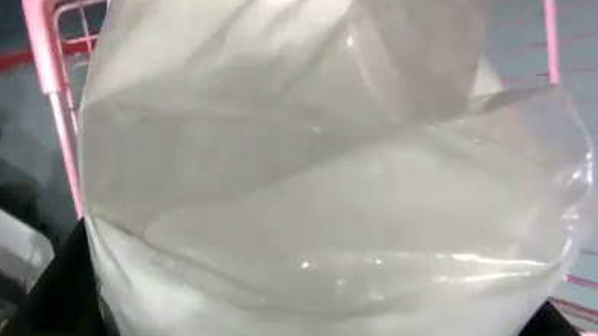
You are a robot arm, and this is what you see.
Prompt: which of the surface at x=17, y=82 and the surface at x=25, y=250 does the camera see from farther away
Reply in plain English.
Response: Of the surface at x=17, y=82 and the surface at x=25, y=250, the one with the larger depth is the surface at x=17, y=82.

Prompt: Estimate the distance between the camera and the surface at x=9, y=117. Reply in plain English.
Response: Looking through the camera, the surface at x=9, y=117 is about 89.2 centimetres away.

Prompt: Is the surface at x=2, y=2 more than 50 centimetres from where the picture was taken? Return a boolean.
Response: True

